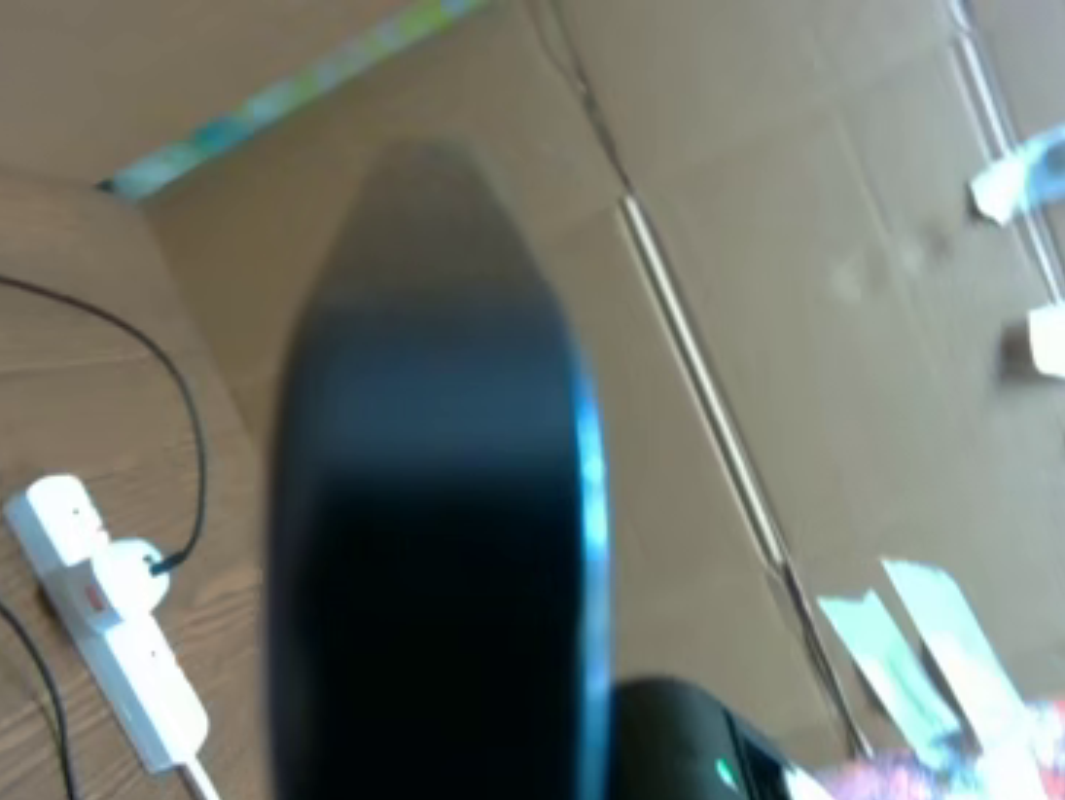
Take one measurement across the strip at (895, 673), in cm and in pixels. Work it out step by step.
Physical span ≈ 19.5 cm
Endpoints: (847, 598), (950, 758)
Span in the image = √((950 − 847)² + (758 − 598)²) = 190 px
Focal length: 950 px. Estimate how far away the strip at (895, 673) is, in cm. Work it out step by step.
Depth = focal length × physical span / span in the image = 950 × 19.5 / 190 = 97.5 cm
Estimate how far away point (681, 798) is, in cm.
27.6
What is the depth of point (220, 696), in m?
0.744
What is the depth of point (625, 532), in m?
0.948
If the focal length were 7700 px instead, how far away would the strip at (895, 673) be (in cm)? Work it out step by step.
Depth = focal length × physical span / span in the image = 7700 × 19.5 / 190 = 790.3 cm
